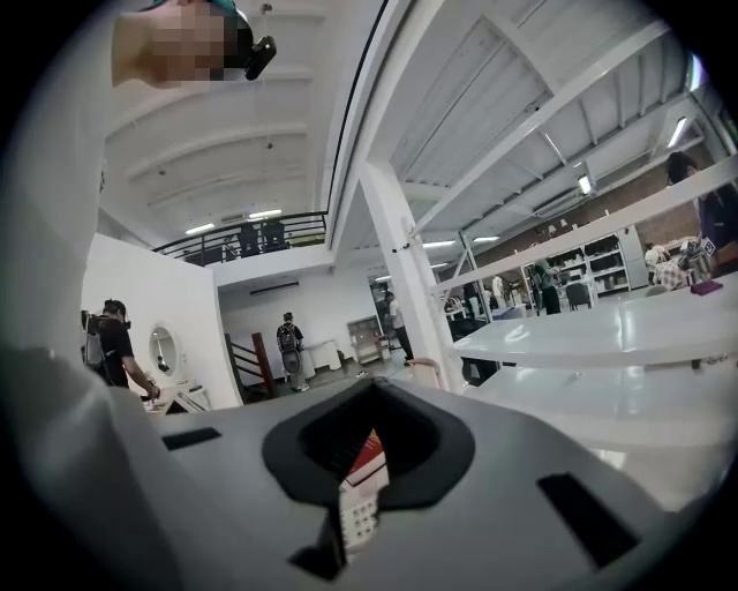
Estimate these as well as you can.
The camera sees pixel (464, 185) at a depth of 0.69 meters.
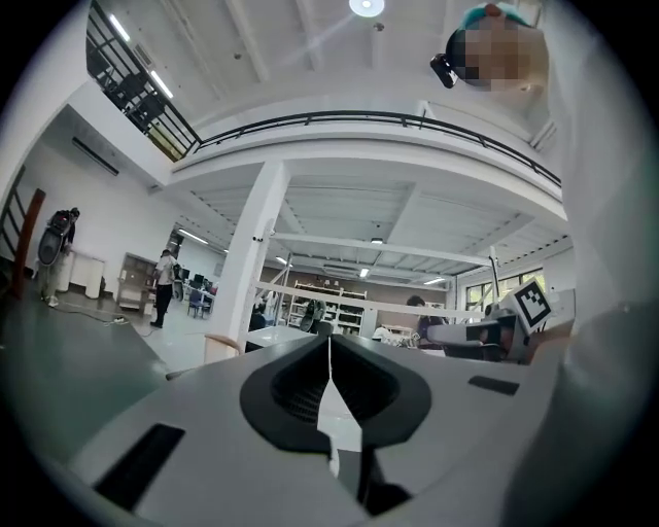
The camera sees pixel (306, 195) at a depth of 2.31 meters.
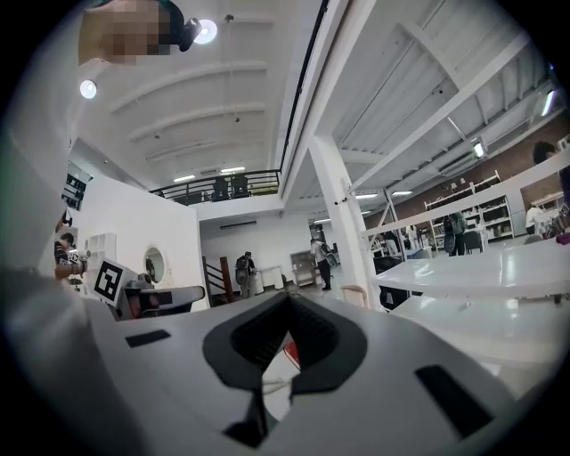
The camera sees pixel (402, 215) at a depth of 4.45 meters.
